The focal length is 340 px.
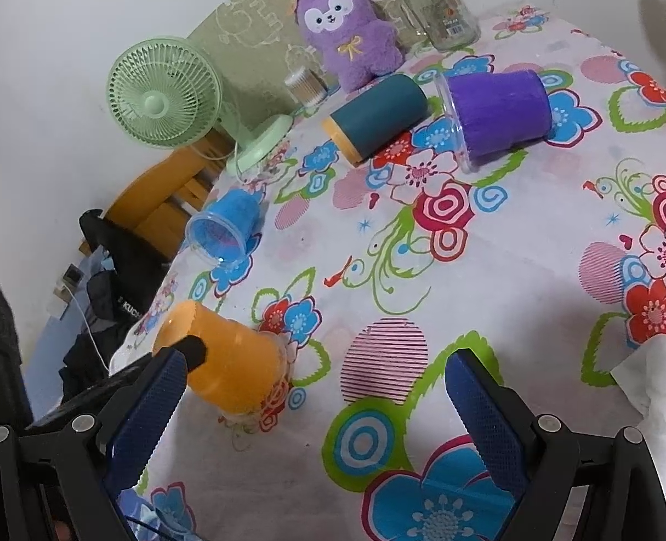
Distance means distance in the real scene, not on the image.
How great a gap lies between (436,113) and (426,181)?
0.112m

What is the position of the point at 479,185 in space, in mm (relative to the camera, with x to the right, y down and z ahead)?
(108, -61, 225)

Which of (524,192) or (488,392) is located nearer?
(488,392)

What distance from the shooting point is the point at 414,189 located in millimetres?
269

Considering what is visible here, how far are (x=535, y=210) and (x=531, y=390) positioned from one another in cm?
11.2

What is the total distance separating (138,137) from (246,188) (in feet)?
0.795

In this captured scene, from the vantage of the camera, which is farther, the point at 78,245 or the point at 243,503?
the point at 78,245

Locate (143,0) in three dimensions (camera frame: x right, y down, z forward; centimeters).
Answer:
(-38.9, -56.6, 45.0)

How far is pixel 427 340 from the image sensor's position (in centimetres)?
18.4

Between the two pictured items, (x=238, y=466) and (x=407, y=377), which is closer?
(x=407, y=377)

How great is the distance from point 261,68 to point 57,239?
121.4cm

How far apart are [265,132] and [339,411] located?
56.0 cm

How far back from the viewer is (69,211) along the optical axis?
1034 millimetres

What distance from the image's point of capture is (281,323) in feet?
0.891

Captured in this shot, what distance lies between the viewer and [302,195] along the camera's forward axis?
0.385 meters

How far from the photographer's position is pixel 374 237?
0.263m

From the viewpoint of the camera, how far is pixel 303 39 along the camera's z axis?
0.534 metres

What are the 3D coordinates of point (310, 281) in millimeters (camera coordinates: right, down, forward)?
(-19, 9, 280)

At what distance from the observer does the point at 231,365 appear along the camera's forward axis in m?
0.207

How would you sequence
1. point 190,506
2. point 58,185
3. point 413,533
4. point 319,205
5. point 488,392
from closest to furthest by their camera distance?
point 488,392 < point 413,533 < point 190,506 < point 319,205 < point 58,185

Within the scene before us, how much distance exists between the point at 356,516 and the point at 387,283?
149mm

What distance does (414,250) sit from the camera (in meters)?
0.230

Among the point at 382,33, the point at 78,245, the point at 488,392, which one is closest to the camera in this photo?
the point at 488,392
